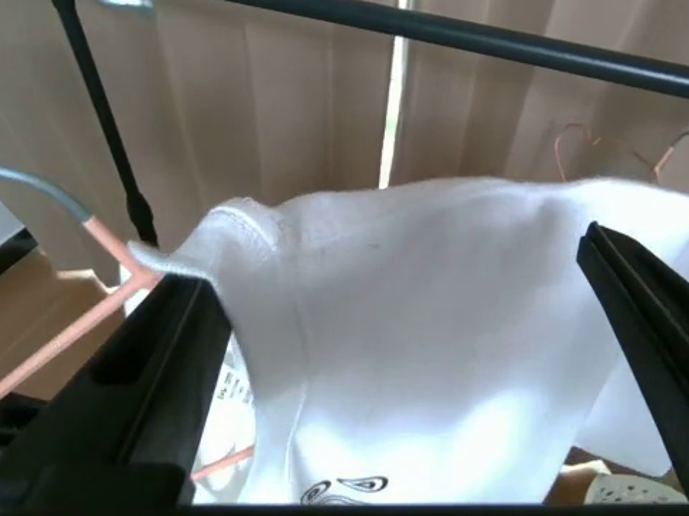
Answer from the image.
Can you see whether point 33,109 or point 561,98 is farther from the camera?
point 33,109
Let me know the depth of point 134,148. Report lengths in centimeters.
109.4 centimetres
What's the camera depth reading for point 20,311 in centimeters?
167.2 centimetres
Checking: how far is point 198,192 from my camera right now in centimeters?
111.8 centimetres
Estimate how far point 134,148 lies from point 198,192 in the physical scene. Report lengths in centimeters.
16.8 centimetres
For the log: distance between point 20,311 and point 33,109 in centimeters?
83.5 centimetres
Please compare point 582,32 and point 92,25 and say which is nearer to the camera.
point 582,32
how far is point 561,98 from point 92,25 in real life
Report lengths in centimeters.
81.4 centimetres
